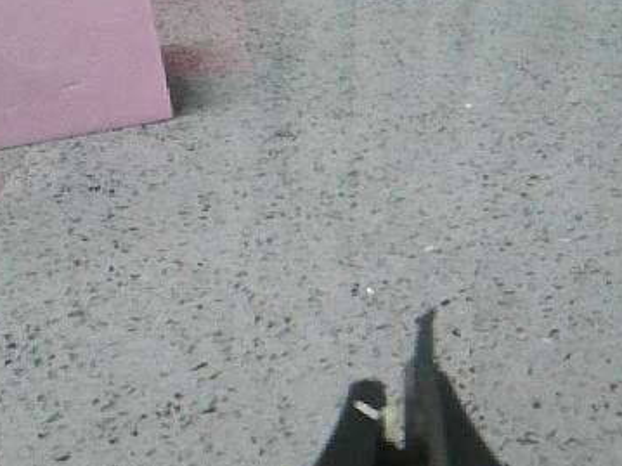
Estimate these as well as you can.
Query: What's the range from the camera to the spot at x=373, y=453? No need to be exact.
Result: In this image, the depth of the spot at x=373, y=453 is roughly 9 centimetres.
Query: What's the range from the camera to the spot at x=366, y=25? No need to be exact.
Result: In this image, the depth of the spot at x=366, y=25 is roughly 37 centimetres.
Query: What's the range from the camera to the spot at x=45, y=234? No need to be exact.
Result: In this image, the depth of the spot at x=45, y=234 is roughly 25 centimetres.
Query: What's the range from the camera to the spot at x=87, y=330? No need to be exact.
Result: In this image, the depth of the spot at x=87, y=330 is roughly 22 centimetres.
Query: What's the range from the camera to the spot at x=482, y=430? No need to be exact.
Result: In this image, the depth of the spot at x=482, y=430 is roughly 18 centimetres.
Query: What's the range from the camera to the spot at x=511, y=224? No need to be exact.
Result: In this image, the depth of the spot at x=511, y=224 is roughly 24 centimetres.
